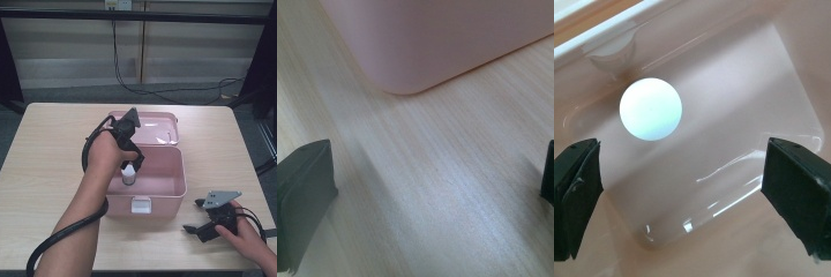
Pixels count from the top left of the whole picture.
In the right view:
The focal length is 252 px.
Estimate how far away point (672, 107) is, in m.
0.16
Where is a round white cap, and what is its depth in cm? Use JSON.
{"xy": [650, 107], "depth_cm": 16.0}
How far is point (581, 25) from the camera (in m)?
0.10
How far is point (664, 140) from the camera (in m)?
0.22
